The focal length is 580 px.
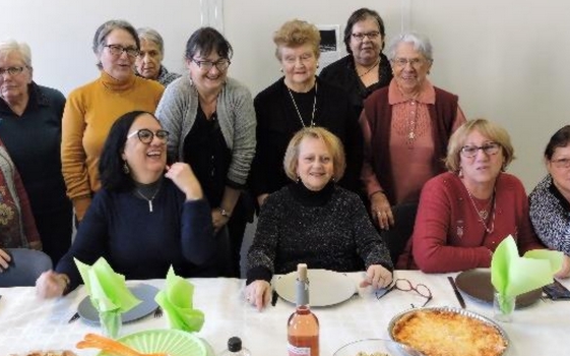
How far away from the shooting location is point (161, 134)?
2.13 meters

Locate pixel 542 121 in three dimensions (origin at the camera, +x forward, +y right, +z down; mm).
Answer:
(3888, 1708, -373)

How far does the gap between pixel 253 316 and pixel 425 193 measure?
883mm

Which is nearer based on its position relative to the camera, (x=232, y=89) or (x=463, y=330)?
(x=463, y=330)

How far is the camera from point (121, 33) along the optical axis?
2592 mm

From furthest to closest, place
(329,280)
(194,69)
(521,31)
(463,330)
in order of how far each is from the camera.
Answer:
(521,31) → (194,69) → (329,280) → (463,330)

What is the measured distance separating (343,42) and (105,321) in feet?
8.27

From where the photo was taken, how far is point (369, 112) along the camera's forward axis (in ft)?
9.30

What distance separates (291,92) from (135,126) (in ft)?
2.82

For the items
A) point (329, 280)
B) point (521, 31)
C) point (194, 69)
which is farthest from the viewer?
point (521, 31)

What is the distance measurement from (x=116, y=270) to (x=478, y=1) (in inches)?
110

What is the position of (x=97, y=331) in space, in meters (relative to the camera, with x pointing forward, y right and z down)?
(1.62, -0.54, 0.44)

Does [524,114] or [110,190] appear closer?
[110,190]

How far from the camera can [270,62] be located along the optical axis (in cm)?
369

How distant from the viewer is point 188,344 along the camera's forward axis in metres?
1.36

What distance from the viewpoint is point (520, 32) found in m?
3.73

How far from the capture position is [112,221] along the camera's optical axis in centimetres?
214

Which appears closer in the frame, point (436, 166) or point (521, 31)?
point (436, 166)

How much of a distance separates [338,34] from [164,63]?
1.11 metres

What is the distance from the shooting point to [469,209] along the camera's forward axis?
7.14 ft

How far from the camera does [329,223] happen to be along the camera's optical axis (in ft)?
7.23

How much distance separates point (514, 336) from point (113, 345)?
1045mm

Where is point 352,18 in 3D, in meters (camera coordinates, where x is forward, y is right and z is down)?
(3.07, 0.35, -0.83)
